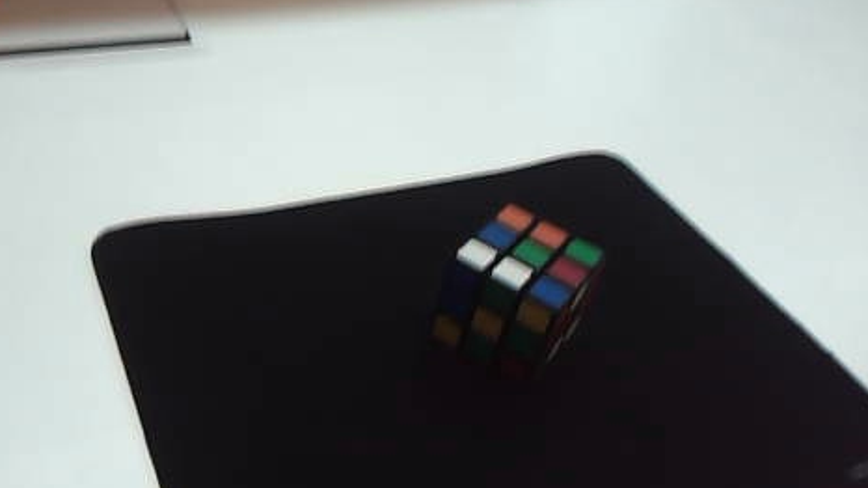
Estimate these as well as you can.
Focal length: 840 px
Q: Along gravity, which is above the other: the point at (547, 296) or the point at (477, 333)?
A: the point at (547, 296)
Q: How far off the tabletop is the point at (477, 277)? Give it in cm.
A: 5.4 cm
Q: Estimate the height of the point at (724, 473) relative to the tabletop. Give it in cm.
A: 0.0 cm
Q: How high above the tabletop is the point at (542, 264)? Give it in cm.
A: 6.0 cm
